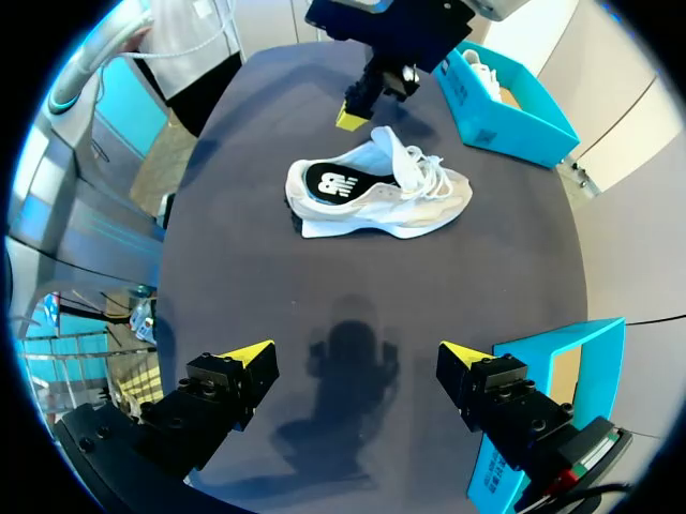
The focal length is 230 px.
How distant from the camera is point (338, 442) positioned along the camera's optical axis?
11.11 inches

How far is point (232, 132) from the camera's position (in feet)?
1.34

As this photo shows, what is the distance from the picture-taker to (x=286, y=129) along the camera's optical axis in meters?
0.41

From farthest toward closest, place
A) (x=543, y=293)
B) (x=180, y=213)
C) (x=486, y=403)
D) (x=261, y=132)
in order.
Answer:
1. (x=261, y=132)
2. (x=180, y=213)
3. (x=543, y=293)
4. (x=486, y=403)

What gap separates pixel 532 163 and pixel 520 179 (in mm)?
98

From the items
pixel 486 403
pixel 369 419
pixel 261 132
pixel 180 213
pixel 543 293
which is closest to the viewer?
pixel 486 403

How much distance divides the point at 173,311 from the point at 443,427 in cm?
53.5

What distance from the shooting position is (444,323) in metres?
0.33

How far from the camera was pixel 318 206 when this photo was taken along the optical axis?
0.27 m

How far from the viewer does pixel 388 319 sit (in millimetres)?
328

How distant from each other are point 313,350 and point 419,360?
16.2 cm

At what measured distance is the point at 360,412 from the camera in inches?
11.64

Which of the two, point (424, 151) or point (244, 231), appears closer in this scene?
point (244, 231)

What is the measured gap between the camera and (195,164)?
391mm

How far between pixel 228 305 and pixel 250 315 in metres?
0.04

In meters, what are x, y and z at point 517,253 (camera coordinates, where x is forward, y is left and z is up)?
(0.353, -0.304, 0.020)

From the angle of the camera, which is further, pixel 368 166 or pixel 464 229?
pixel 464 229

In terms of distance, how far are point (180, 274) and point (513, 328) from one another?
0.63 m

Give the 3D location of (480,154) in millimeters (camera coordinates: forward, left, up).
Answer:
(400, -269, 239)

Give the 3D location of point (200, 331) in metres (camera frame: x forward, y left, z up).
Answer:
(0.316, 0.277, -0.120)

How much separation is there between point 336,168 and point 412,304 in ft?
0.74

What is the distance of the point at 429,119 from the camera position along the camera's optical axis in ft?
1.37
